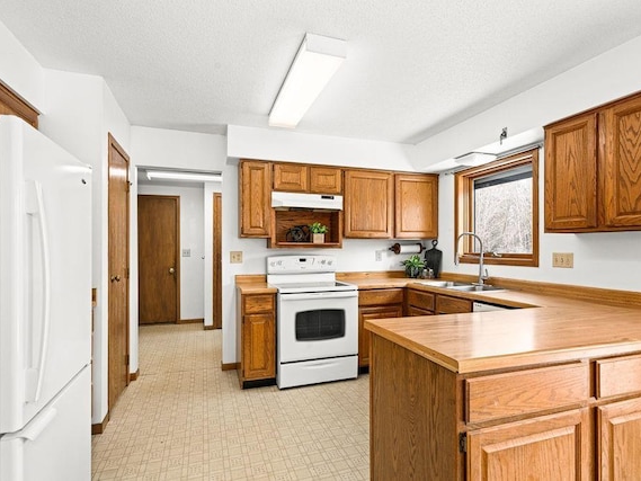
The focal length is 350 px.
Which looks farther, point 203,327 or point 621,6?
point 203,327

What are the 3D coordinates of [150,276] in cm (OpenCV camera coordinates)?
(-268, 57, 554)

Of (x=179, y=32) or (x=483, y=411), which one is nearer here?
(x=483, y=411)

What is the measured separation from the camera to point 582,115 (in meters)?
2.18

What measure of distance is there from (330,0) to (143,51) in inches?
47.8

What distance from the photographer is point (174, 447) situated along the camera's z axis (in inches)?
88.2

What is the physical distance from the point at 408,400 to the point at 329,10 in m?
1.81

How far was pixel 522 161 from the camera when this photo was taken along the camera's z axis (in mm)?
3079

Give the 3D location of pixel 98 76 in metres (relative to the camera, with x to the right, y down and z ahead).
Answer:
(-1.54, -1.14, 2.45)

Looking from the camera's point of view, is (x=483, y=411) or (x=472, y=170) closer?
(x=483, y=411)

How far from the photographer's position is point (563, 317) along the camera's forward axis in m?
1.81

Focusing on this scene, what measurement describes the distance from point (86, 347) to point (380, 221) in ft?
9.48

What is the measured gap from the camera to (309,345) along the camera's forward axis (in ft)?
10.4

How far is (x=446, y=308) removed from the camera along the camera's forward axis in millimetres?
2987

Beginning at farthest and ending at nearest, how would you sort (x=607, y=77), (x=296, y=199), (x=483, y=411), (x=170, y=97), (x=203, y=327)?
(x=203, y=327) → (x=296, y=199) → (x=170, y=97) → (x=607, y=77) → (x=483, y=411)

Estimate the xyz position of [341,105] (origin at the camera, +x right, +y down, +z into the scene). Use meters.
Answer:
(0.18, -1.12, 2.91)

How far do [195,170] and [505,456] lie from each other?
3.51 metres

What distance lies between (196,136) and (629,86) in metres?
3.48

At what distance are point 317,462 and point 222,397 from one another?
1.21 metres

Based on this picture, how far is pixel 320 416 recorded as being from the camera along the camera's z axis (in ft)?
8.63

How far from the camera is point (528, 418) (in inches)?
47.0

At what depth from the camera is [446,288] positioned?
3.05 meters

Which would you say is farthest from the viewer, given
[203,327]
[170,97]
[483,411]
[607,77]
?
[203,327]
